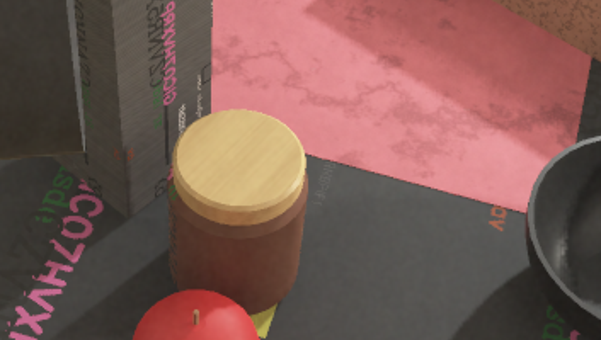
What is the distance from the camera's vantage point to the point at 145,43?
572 mm

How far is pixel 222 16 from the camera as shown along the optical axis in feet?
2.53

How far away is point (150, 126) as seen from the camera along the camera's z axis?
2.039 feet

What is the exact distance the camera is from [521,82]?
75.4cm

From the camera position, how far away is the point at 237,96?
2.389 ft

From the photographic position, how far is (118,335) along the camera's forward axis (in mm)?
614

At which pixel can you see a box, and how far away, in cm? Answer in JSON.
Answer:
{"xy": [137, 4], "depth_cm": 54.8}

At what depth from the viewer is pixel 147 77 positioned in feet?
1.94
